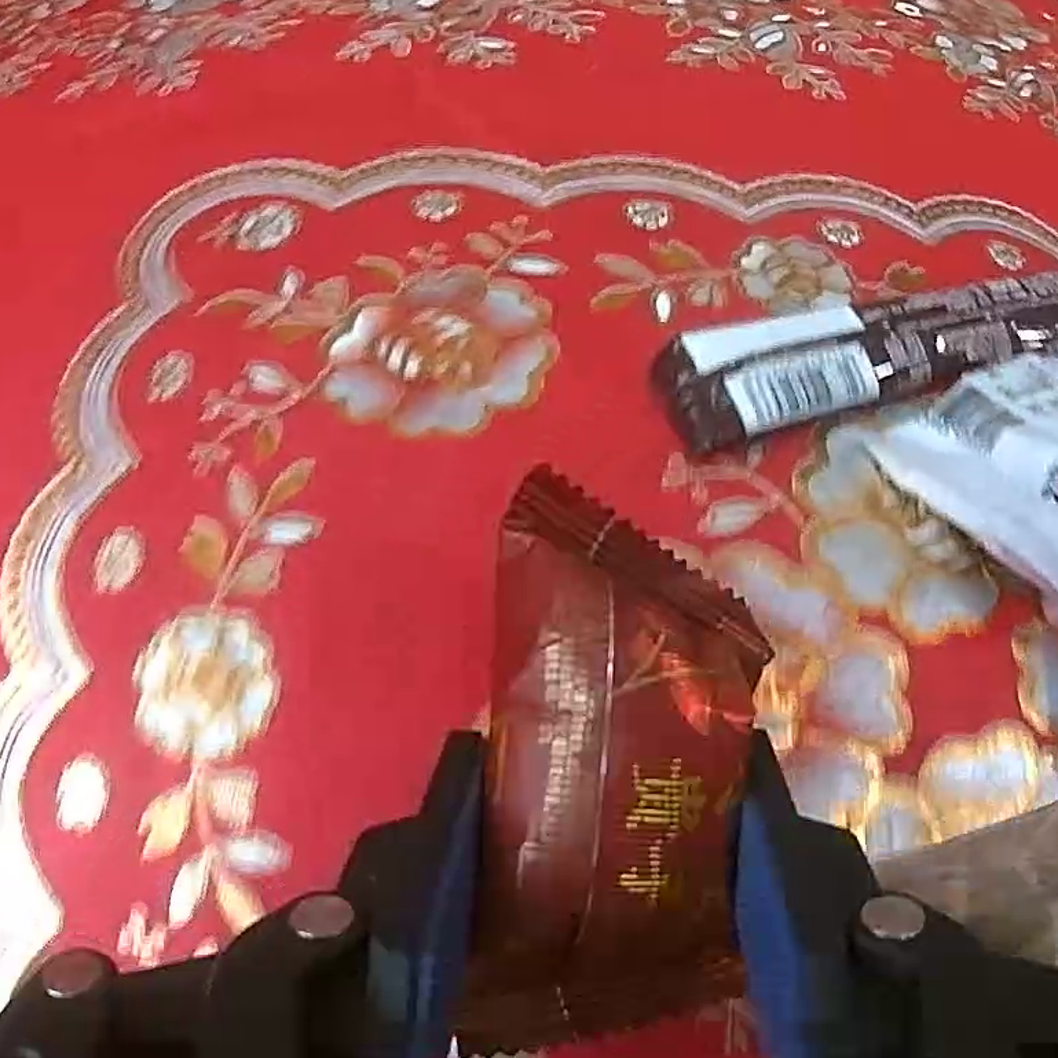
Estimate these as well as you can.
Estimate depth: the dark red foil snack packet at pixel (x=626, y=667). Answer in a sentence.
The dark red foil snack packet at pixel (x=626, y=667) lies at roughly 11 centimetres from the camera.

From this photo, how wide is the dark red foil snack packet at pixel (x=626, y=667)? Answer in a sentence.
The physical width of the dark red foil snack packet at pixel (x=626, y=667) comes out to 3 centimetres.

